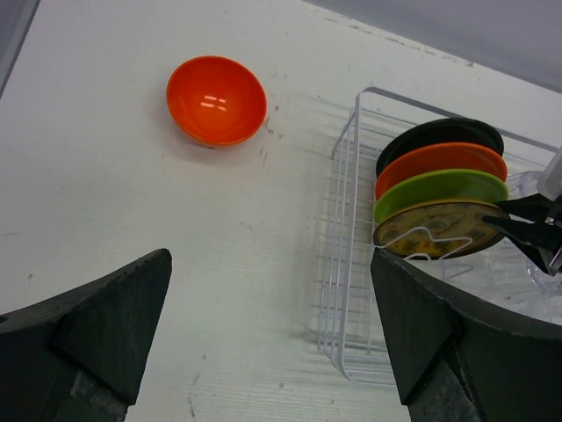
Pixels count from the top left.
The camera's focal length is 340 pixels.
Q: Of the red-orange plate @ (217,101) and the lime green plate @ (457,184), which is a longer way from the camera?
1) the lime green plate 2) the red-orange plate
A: 2)
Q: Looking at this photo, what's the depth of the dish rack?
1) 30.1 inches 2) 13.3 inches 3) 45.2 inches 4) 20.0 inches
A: 4)
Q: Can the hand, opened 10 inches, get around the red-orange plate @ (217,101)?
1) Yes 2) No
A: 1)
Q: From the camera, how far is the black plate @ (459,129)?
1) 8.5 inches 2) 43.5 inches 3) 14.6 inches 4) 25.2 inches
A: 3)
